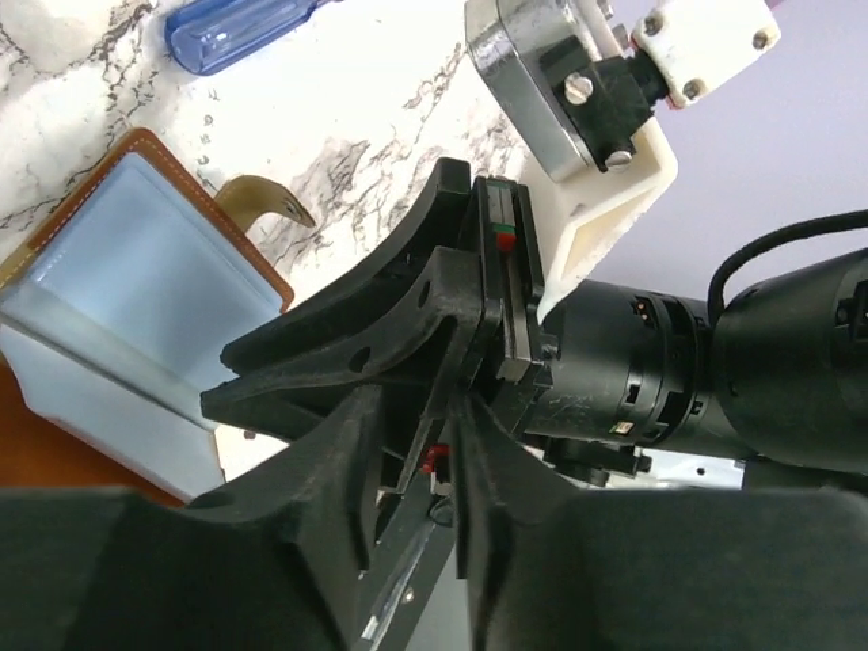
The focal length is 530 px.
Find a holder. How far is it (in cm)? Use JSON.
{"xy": [149, 285], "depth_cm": 19.8}
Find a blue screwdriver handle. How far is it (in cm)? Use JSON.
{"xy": [244, 27], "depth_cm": 20.4}
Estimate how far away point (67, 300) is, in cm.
17.4
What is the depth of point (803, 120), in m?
0.488
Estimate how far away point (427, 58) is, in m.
0.338
